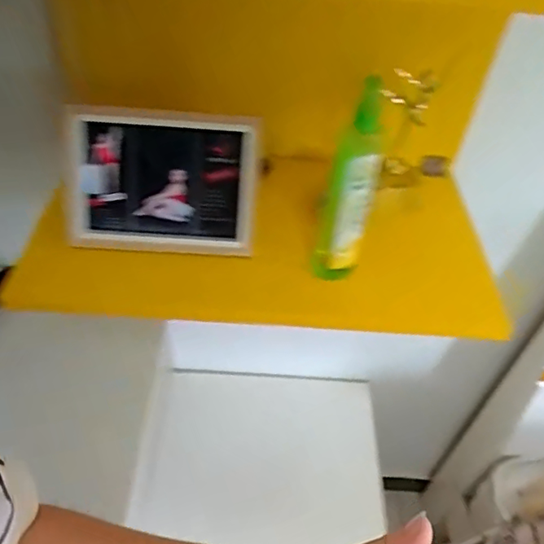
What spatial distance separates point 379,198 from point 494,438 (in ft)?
2.230

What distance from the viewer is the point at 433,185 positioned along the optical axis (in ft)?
2.197

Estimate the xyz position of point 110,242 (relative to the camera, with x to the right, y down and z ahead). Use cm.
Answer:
(-16.0, -2.9, 53.1)

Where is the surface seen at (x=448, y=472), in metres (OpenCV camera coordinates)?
(0.412, 0.470, 1.251)

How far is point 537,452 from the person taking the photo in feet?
3.351

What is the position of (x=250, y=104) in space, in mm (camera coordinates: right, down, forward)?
(-26, -204, 653)

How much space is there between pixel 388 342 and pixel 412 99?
0.542 meters

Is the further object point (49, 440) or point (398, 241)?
point (49, 440)

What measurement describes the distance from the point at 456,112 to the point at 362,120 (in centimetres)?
23.7

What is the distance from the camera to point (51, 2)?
396mm

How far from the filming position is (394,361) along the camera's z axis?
3.416 ft

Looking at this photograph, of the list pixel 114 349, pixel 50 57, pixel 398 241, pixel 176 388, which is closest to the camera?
pixel 50 57

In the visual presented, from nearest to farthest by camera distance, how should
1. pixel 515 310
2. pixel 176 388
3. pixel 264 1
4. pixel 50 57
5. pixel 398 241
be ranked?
pixel 264 1
pixel 50 57
pixel 398 241
pixel 515 310
pixel 176 388

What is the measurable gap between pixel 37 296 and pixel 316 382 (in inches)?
27.45

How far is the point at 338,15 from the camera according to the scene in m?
0.467

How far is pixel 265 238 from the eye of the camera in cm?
57.8

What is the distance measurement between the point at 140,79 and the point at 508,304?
67.9cm

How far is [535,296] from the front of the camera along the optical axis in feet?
2.844

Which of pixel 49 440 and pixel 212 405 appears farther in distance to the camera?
pixel 212 405

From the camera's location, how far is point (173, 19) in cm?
38.5

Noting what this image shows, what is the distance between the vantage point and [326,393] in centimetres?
109.2

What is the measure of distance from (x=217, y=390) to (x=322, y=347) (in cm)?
23.2

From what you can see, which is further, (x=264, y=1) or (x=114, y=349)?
(x=114, y=349)
